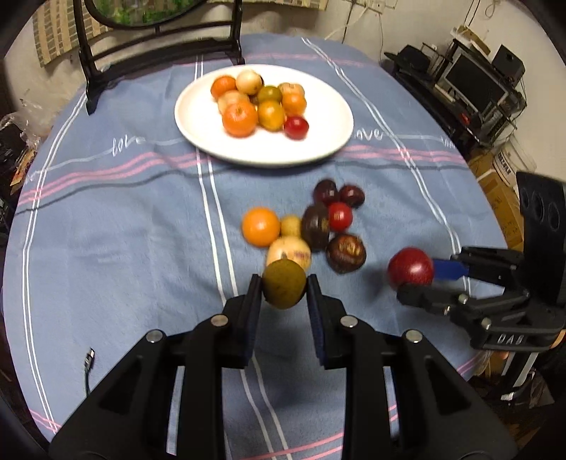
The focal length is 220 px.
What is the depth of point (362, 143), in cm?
30.2
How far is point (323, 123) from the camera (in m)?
0.300
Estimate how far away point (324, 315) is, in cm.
8.3
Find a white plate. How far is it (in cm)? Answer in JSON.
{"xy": [329, 117], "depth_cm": 30.4}
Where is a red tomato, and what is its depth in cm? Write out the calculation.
Position in the image: (340, 216)
Edge pixels: (340, 202), (341, 232)
Size in the image = √((341 - 340)² + (232 - 202)²) = 30 px
True size ≈ 3.1 cm
Distance = focal length × true size / size in the image = 220 × 3.1 / 30 = 22.7 cm
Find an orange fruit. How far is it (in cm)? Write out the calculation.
Position in the image: (260, 222)
Edge pixels: (241, 227), (280, 227)
Size in the image = 280 - 241 = 39 px
True size ≈ 3.5 cm
Distance = focal length × true size / size in the image = 220 × 3.5 / 39 = 19.7 cm
